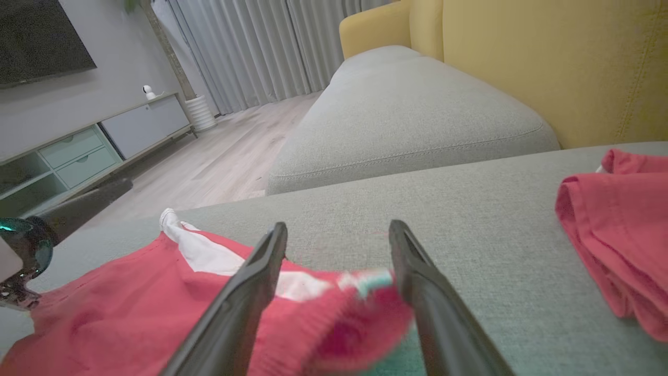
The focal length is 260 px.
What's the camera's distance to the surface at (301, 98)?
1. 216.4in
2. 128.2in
2
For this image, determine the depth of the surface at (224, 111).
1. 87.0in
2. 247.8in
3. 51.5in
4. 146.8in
4
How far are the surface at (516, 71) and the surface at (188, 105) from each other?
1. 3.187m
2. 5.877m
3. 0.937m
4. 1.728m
1
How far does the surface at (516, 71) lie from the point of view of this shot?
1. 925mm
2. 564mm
2
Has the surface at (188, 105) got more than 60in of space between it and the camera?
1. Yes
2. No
1
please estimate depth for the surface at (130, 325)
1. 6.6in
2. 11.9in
1
